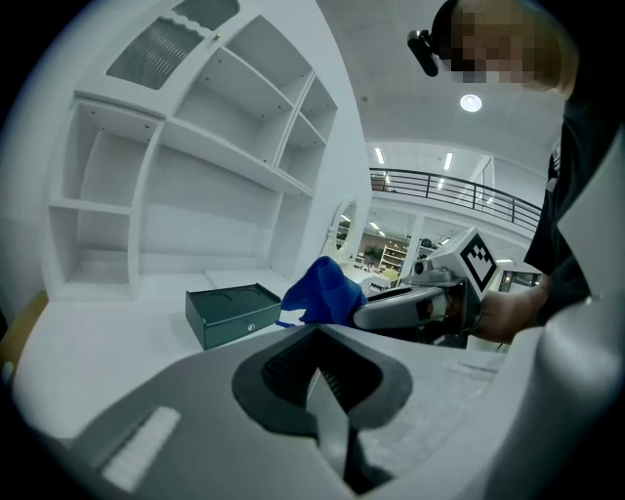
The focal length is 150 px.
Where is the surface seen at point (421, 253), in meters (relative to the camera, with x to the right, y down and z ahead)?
(2.827, 0.050, 3.407)

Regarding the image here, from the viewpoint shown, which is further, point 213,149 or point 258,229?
point 258,229

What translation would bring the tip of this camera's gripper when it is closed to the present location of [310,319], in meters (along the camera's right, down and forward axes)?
(-0.013, 0.023, 0.047)

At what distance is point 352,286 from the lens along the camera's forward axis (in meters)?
0.15

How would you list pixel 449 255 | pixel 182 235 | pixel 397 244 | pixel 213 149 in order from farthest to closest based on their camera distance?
pixel 397 244 > pixel 182 235 > pixel 213 149 > pixel 449 255

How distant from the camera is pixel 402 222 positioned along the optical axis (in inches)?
153.20

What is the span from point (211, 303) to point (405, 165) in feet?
17.73

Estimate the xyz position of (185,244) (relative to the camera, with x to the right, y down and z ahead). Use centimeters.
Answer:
(-58.5, -3.1, 54.4)

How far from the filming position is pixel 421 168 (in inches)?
139.26

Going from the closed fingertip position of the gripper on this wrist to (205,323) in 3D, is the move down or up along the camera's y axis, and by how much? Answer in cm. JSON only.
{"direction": "down", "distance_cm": 9.6}

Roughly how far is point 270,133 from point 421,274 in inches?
30.37

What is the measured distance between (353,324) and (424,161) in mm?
5430

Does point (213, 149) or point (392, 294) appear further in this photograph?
point (213, 149)

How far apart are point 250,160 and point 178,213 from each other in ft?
1.28

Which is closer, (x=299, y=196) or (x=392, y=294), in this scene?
(x=392, y=294)

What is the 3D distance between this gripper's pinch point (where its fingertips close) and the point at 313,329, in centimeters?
1.5

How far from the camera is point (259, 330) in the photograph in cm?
37.6

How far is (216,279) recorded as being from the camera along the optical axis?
0.57m

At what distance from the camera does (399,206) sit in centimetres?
344.2

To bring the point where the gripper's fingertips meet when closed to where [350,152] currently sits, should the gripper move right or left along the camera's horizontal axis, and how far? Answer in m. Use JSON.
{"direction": "right", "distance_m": 0.383}

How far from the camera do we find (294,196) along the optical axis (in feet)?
2.77

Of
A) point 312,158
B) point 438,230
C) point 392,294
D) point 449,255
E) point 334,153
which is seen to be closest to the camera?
point 449,255

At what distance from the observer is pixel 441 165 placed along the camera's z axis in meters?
3.19

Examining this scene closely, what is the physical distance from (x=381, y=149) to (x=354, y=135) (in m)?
3.77

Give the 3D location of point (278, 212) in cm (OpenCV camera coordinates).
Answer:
(-23.1, -25.6, 93.1)

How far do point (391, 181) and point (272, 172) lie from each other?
4403 millimetres

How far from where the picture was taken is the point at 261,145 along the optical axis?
1.911ft
